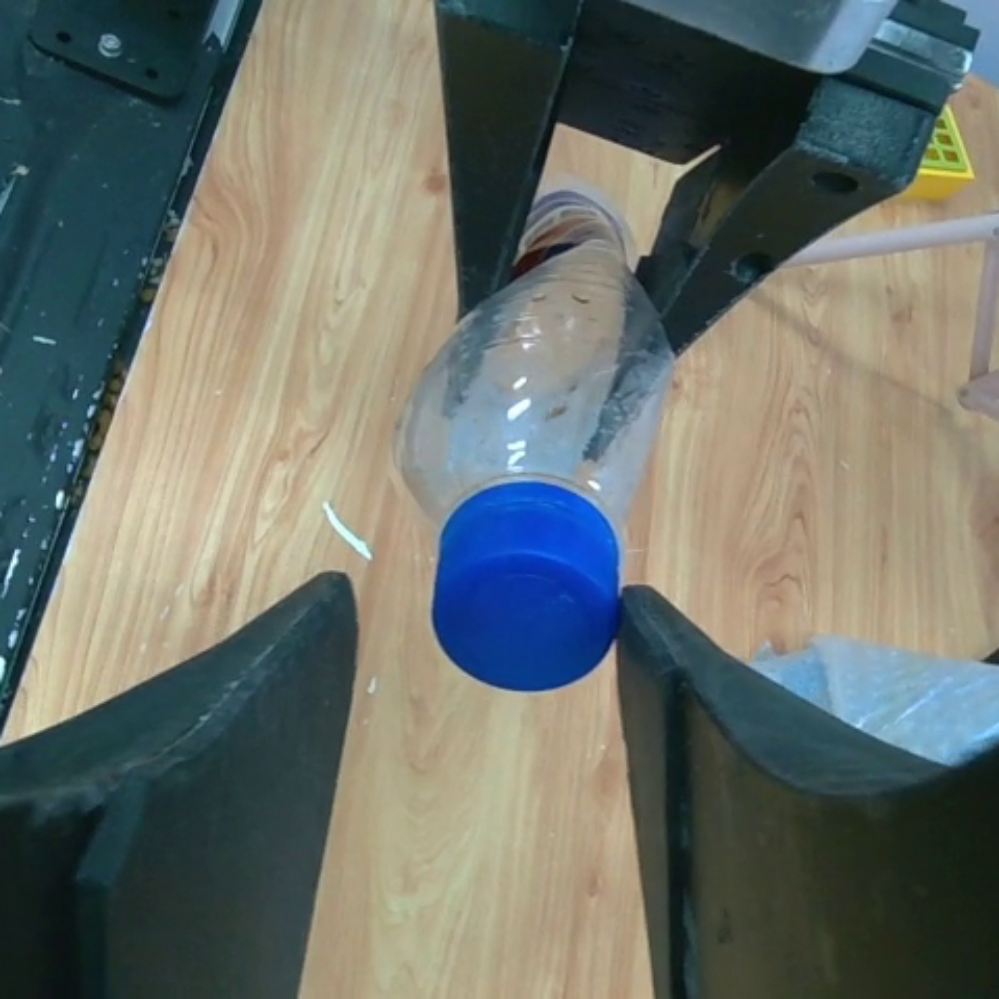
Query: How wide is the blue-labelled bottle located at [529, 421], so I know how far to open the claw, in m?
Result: Around 0.047 metres
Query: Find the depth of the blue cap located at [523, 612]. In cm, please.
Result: Around 13.6 centimetres
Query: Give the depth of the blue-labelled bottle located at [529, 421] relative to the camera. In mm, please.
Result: Around 157 millimetres
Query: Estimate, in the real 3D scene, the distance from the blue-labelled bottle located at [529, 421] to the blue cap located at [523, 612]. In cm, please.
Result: Around 3.7 centimetres
